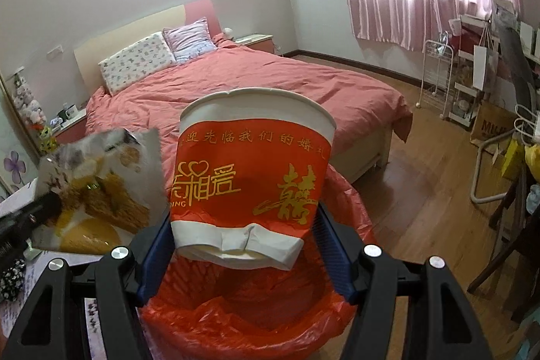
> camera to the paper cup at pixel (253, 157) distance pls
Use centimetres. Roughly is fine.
Roughly 10 cm
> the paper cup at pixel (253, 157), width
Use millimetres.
Roughly 69 mm
